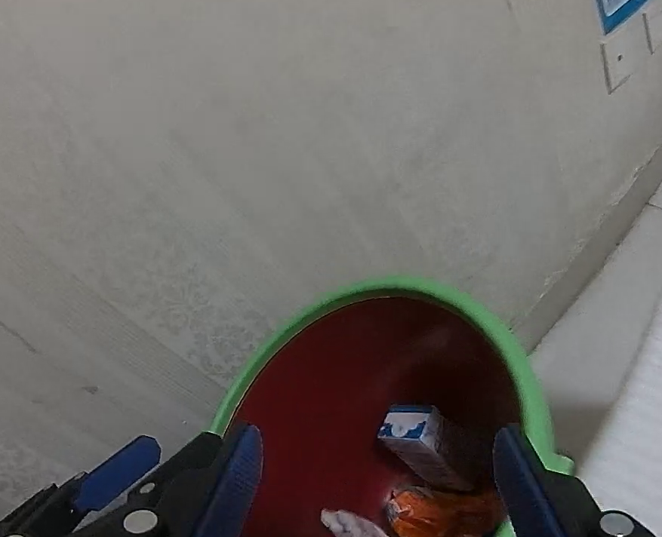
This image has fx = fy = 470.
What is the depth separation between the point at (132, 67) and the point at (225, 221), the farther of the two?
A) 8.9 cm
B) 14.8 cm
A
Which is further into the scene, the point at (2, 501) or the point at (645, 303)?
A) the point at (645, 303)
B) the point at (2, 501)
A
Need to know how much deeper the point at (638, 329) is than the point at (76, 300).
A) 29.1 cm
B) 17.8 cm
C) 10.9 cm
D) 6.7 cm
A
Camera-to-point at (163, 12) range?
A) 20.6 cm
B) 29.5 cm
B
Tell me the distance between the point at (225, 221) and the point at (645, 303).
A) 68.0 cm
B) 146.0 cm
A
How far apart are the point at (638, 329) and the point at (76, 300) in real space, point to point?
A) 113.8 cm
B) 77.5 cm
B
